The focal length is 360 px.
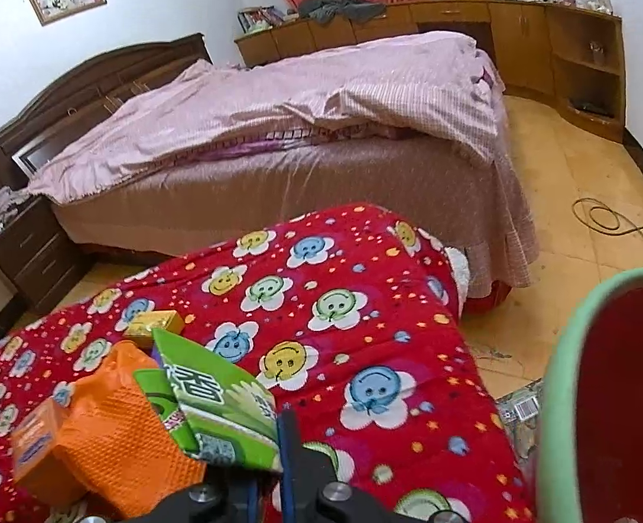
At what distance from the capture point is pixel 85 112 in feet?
5.942

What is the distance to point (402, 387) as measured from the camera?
0.570 ft

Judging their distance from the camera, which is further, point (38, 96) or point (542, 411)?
point (38, 96)

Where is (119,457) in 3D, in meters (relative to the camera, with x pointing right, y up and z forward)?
(-0.095, -0.091, 0.135)

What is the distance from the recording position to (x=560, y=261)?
992 mm

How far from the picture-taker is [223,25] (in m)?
2.905

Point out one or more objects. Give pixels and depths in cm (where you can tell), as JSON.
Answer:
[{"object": "green packet", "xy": [217, 399], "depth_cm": 8.1}, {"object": "blanket", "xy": [353, 333], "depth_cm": 21.4}, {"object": "small orange box", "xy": [39, 440], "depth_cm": 14.0}, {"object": "floor", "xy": [606, 214]}, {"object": "yellow box", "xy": [154, 325]}, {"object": "orange bag", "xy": [122, 427], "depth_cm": 14.6}]

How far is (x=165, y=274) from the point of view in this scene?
1.068 feet

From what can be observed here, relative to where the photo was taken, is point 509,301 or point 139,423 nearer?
point 139,423

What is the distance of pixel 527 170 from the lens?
4.793 feet

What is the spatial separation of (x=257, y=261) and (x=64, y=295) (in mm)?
1787

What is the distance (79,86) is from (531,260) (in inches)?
98.25

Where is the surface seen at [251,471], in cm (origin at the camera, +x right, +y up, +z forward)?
(-1.6, -4.9, 7.4)

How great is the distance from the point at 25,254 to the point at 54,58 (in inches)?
53.22

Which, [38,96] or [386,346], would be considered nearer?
[386,346]

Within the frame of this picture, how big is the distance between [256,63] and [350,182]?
3.064m

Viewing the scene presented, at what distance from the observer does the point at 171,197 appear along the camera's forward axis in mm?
1050

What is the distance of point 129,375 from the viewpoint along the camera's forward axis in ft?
0.548
